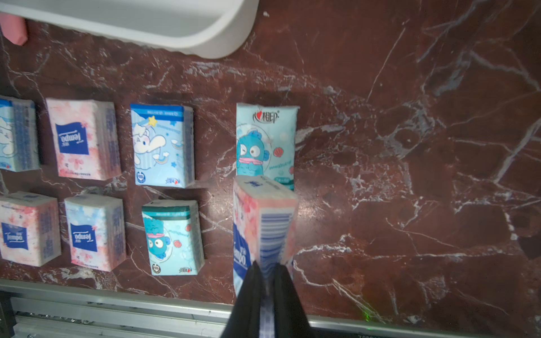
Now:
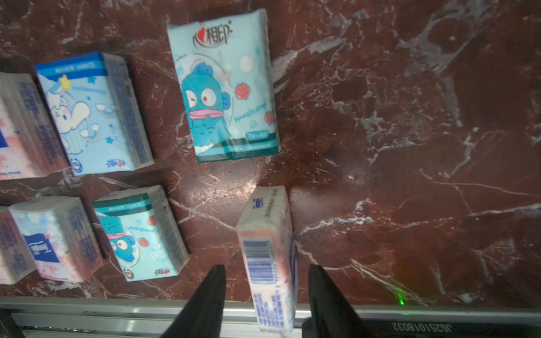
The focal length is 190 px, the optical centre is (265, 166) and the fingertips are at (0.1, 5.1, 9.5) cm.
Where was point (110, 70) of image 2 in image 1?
[185, 118]
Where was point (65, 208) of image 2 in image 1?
[112, 207]
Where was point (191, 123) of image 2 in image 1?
[238, 164]
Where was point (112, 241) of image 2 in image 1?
[150, 239]
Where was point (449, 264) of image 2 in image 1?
[401, 290]
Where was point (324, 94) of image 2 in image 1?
[327, 157]
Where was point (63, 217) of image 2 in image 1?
[109, 214]
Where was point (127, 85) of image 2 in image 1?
[191, 126]
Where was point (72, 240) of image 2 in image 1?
[110, 234]
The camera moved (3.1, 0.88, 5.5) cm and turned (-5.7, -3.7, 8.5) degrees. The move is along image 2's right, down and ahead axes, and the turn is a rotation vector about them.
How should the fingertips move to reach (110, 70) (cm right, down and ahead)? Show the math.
Same point in image 1: (185, 118)
Lens distortion: small
With the camera's turn undone = (185, 118) rotated by (5.7, 3.7, -8.5) degrees = (190, 111)
Disparity in x = 190 − 110 = 80 px
Pixels from centre = 190 − 265 = -75 px
Depth = (focal length × move right − pixels from centre × move ahead) ÷ disparity = (190 × 3.1 − (-75) × 5.5) ÷ 80 = (589 − (-412.5)) ÷ 80 = 1001.5 ÷ 80 = 12.5 cm
Right of the camera ≈ -10.3 cm
Down from the camera ≈ -5.9 cm
From the fingertips = (right, down, depth) − fingertips = (-10.3, -5.9, 12.5) − (0.1, 5.1, 9.5) = (-10.4, -11.0, 3.0) cm
Between the fingers? no
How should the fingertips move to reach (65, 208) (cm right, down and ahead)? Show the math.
Same point in image 1: (112, 207)
Lens distortion: small
With the camera's turn undone = (112, 207) rotated by (5.7, 3.7, -8.5) degrees = (140, 206)
Disparity in x = 140 − 65 = 75 px
Pixels from centre = 140 − 265 = -125 px
Depth = (focal length × move right − pixels from centre × move ahead) ÷ disparity = (190 × 3.1 − (-125) × 5.5) ÷ 75 = (589 − (-687.5)) ÷ 75 = 1276.5 ÷ 75 = 17.0 cm
Right of the camera ≈ -18.0 cm
Down from the camera ≈ 3.6 cm
From the fingertips = (right, down, depth) − fingertips = (-18.0, 3.6, 17.0) − (0.1, 5.1, 9.5) = (-18.1, -1.5, 7.5) cm
Between the fingers? no
